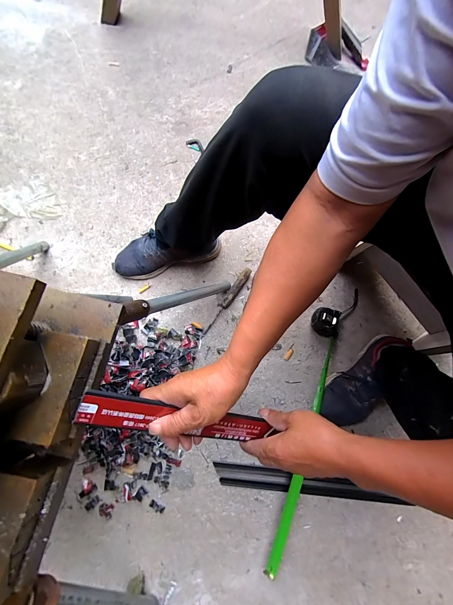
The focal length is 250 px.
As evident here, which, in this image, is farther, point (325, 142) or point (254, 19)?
point (254, 19)

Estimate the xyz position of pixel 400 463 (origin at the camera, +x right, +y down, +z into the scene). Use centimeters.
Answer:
(17.9, 16.6, 25.9)

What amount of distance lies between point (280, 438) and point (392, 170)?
1.110ft

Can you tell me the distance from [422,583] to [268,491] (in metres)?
0.380

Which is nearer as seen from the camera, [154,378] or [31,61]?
[154,378]

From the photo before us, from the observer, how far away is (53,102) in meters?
0.831

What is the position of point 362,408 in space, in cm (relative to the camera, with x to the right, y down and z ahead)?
(31.6, 24.7, 58.6)

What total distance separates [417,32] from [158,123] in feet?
2.773

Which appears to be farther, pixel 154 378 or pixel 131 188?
pixel 131 188

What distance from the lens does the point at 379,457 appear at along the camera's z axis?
272 millimetres

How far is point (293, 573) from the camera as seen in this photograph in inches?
21.34

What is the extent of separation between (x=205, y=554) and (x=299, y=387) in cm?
41.4

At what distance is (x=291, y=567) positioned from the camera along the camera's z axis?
0.543 metres

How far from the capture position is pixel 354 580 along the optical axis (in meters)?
0.545

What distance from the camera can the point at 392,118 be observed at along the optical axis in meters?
0.189

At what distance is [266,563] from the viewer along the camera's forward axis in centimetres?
53.1

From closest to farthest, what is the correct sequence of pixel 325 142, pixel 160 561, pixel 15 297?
pixel 15 297, pixel 325 142, pixel 160 561

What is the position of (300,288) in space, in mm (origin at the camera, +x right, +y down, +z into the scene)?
(88, -17, 300)

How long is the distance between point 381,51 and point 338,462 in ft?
1.276

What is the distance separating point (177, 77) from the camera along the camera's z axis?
0.862 meters

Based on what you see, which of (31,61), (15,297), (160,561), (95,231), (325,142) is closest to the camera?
(15,297)

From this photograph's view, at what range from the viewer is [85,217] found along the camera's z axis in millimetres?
732

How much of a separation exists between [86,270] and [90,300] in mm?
405
